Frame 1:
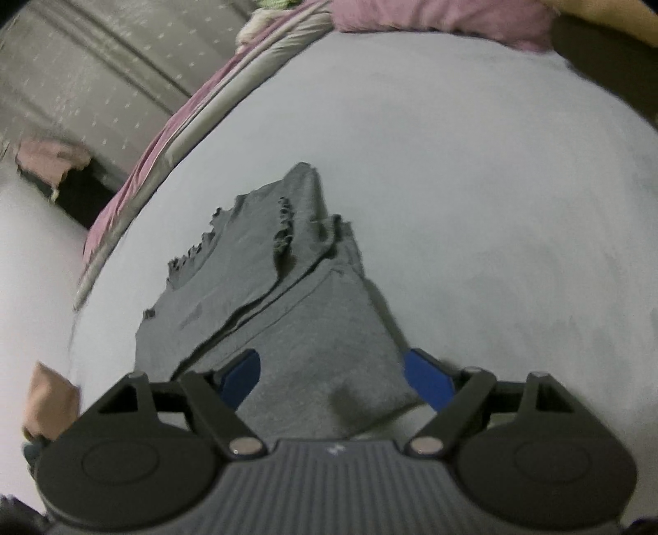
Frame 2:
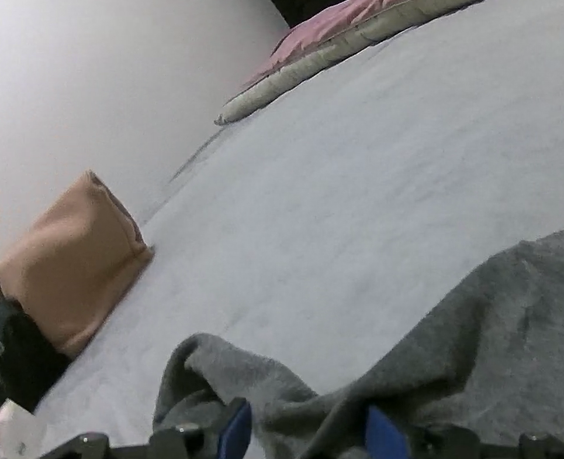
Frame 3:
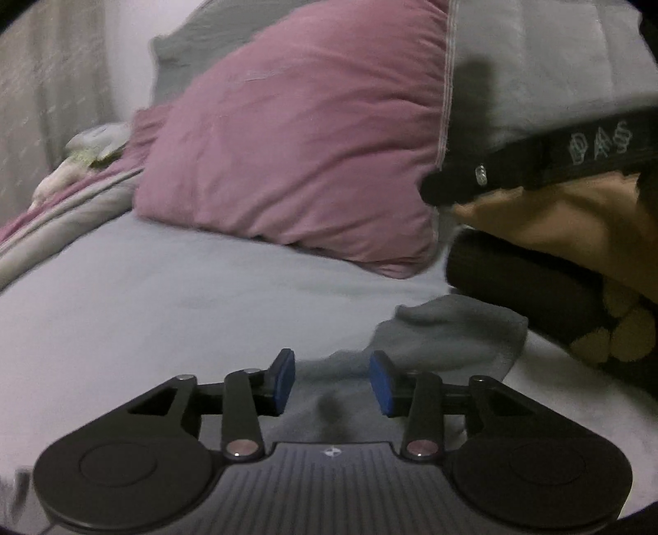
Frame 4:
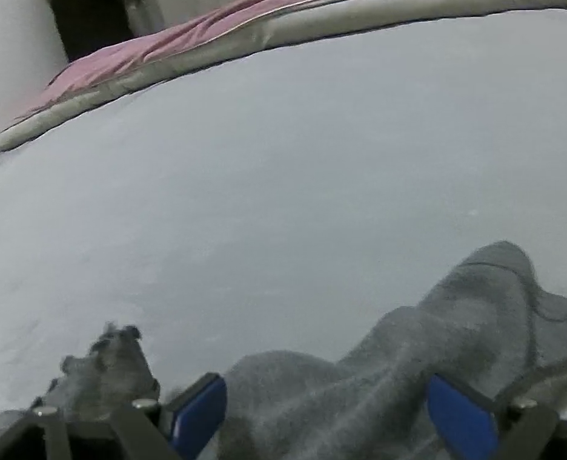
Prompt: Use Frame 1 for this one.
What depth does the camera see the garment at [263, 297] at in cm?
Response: 27.0

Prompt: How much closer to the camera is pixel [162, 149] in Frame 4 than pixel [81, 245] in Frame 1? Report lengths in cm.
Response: 122.3

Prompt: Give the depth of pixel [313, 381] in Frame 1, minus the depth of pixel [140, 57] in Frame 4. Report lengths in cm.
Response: -82.8

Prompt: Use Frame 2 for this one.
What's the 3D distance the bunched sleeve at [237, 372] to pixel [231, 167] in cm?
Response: 59.2

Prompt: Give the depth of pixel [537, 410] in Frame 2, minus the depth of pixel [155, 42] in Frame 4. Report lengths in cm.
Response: -94.2

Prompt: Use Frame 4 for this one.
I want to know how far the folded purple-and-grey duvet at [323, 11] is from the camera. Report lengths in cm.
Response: 84.0

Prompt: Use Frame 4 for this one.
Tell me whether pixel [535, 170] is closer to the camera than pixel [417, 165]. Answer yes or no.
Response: yes

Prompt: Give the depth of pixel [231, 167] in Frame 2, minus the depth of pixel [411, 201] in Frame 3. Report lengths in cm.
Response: 45.6

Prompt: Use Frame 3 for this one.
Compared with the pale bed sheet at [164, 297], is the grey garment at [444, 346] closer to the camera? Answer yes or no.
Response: yes

